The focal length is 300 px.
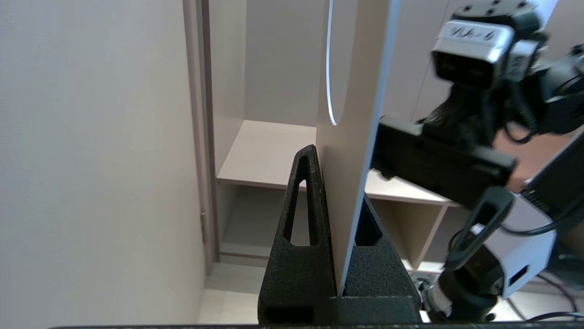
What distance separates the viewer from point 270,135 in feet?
3.578

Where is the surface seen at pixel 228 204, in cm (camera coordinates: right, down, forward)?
(-23.5, 13.4, 111.4)

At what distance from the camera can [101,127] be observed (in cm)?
39.3

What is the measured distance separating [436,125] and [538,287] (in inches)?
45.70

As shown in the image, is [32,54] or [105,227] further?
[105,227]

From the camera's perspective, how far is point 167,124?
23.18 inches

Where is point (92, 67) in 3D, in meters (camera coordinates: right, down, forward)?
(-0.246, -0.125, 0.362)

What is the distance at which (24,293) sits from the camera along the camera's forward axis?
0.281m

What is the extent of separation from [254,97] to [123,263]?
0.788 metres

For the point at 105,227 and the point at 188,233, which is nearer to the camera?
the point at 105,227

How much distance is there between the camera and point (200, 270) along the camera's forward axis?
0.960 metres

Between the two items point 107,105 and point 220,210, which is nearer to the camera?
point 107,105

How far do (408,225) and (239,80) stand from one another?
794mm

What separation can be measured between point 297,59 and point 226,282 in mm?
860

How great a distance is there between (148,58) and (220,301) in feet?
2.921

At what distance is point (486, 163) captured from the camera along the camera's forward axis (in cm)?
23.1

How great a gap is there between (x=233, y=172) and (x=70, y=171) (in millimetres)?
545

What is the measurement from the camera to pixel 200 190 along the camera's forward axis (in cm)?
83.1

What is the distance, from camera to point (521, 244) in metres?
0.345

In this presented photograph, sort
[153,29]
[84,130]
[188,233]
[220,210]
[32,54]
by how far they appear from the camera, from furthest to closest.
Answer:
[220,210]
[188,233]
[153,29]
[84,130]
[32,54]

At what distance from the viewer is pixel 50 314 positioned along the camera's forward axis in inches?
12.33

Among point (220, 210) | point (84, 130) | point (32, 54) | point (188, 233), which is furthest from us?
point (220, 210)

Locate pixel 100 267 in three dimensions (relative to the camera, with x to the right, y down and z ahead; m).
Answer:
(-0.260, 0.134, 0.399)
